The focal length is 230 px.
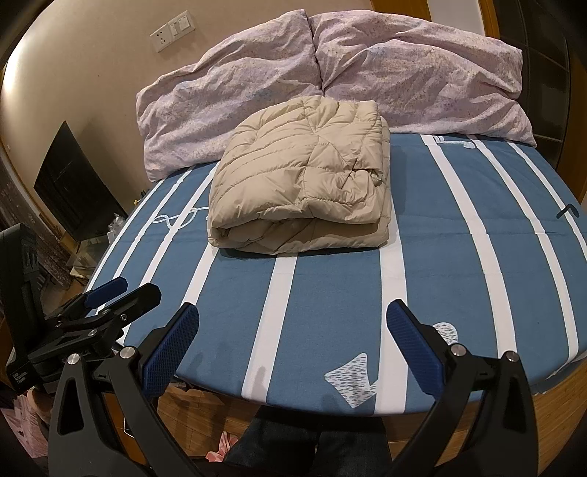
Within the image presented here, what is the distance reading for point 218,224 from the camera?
27.7 cm

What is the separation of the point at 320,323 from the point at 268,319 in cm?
5.8

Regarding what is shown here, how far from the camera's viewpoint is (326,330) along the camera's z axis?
0.211 metres

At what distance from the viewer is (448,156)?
0.340m

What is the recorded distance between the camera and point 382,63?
1.144 ft

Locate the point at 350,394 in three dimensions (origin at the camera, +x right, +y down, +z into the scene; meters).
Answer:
(0.051, 0.139, 0.162)

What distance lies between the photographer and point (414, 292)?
206 mm

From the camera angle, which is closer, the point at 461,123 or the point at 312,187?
the point at 312,187

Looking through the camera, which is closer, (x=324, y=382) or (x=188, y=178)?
(x=324, y=382)

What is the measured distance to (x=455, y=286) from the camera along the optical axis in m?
0.192

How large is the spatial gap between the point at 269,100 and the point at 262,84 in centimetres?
4.9

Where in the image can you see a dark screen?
(73, 183)

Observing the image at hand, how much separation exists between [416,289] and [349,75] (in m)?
0.480

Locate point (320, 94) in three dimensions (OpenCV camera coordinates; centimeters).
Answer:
(7.0, -37.1, 48.7)

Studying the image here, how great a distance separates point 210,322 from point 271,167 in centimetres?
20.7

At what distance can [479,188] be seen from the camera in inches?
10.46

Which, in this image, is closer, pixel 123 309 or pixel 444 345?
pixel 444 345

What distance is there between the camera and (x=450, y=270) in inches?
8.07
